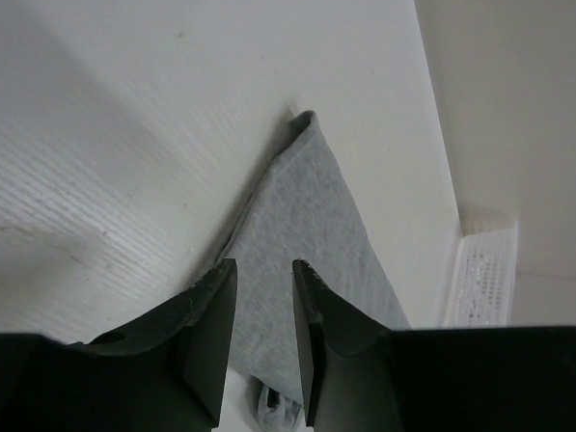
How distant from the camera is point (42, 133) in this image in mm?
139

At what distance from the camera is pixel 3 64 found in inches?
5.03

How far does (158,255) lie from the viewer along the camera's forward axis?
18.5cm

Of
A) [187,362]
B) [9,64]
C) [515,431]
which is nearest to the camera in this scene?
[515,431]

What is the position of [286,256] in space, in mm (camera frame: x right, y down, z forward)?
(-2, 31, 279)

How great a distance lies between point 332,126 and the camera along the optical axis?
32.5cm

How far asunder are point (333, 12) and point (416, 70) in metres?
0.236

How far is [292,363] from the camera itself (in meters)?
0.294

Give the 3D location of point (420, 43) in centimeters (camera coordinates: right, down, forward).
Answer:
(17.8, -23.2, 51.6)

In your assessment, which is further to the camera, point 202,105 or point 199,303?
point 202,105

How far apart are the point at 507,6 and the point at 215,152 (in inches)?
18.87

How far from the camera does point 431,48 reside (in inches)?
22.12

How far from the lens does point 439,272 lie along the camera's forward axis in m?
0.699

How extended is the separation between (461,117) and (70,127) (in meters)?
0.645

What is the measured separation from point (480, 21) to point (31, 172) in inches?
22.55

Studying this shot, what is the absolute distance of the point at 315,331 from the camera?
8.2cm

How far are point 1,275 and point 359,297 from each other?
12.98 inches

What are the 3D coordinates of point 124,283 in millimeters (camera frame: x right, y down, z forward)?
(-76, 31, 171)

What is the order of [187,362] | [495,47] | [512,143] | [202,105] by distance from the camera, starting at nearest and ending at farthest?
[187,362]
[202,105]
[495,47]
[512,143]

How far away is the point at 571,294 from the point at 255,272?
945mm

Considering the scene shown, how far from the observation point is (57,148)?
5.65 inches

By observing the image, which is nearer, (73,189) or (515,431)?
(515,431)
